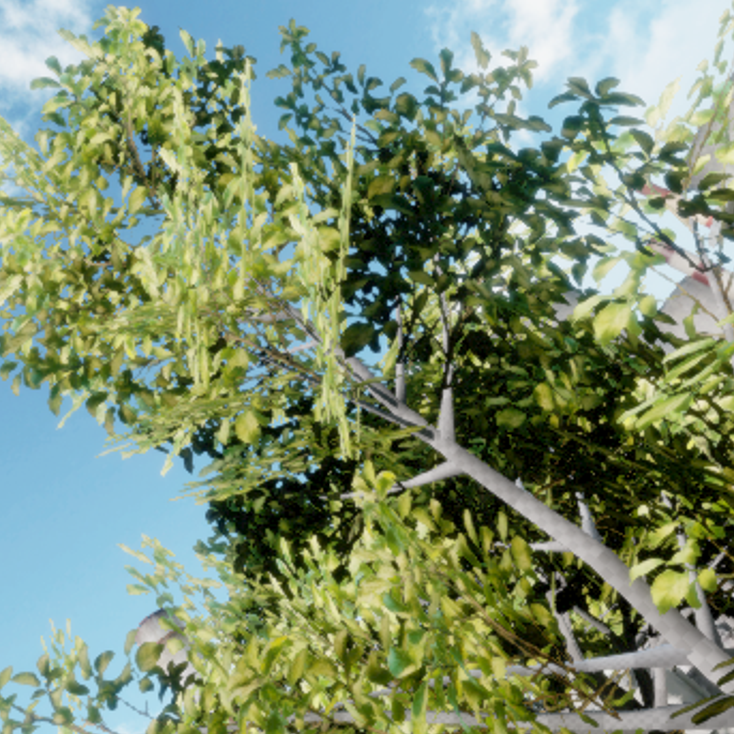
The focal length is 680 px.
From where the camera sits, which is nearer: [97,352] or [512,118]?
[512,118]

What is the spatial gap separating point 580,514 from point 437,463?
1.07m

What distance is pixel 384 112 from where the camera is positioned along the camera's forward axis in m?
4.05

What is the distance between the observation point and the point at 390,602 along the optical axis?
2624 mm

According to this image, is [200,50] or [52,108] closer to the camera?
[52,108]

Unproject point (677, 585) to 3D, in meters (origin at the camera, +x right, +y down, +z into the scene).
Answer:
(1.54, 1.10, 3.40)

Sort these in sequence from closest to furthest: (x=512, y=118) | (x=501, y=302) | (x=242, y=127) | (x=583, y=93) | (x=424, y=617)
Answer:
(x=583, y=93)
(x=512, y=118)
(x=424, y=617)
(x=501, y=302)
(x=242, y=127)

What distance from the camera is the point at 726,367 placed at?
3403 millimetres

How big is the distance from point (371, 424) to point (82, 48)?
4250 mm

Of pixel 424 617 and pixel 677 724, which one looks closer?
pixel 424 617

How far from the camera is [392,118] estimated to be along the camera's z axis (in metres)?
4.09

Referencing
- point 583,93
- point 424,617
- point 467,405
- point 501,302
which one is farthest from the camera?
point 467,405

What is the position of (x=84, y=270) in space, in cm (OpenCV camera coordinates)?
(-190, -63, 457)

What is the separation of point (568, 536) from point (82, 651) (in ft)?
8.56

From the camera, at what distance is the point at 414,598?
2694 millimetres

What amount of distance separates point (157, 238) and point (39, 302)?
2.85 feet

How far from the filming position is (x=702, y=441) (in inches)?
143

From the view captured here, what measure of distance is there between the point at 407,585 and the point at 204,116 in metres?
4.64

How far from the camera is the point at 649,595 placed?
141 inches

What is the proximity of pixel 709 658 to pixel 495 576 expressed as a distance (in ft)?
3.86

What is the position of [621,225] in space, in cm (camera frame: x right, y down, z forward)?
(113, -62, 315)

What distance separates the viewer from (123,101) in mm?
5450

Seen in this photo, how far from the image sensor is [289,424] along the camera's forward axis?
19.2ft
